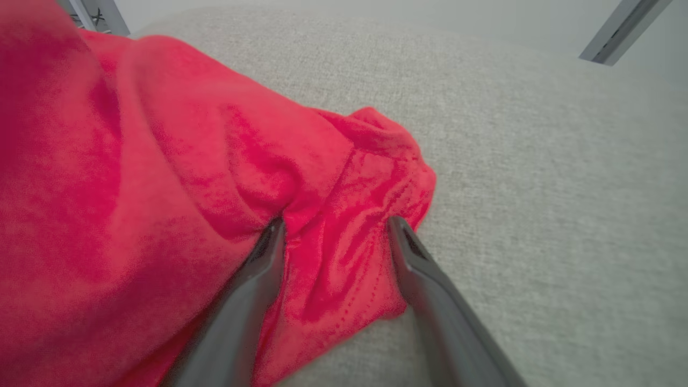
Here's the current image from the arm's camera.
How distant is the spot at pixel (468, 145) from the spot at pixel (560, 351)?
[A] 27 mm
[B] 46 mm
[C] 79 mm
C
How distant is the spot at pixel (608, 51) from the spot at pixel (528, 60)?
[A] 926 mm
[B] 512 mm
B
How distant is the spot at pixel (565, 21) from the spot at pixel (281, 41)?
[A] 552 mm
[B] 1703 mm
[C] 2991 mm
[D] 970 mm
A
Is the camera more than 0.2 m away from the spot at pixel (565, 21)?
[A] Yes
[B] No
A
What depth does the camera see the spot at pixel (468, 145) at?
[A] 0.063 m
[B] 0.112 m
B
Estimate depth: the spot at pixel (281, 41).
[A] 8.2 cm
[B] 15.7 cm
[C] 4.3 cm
B
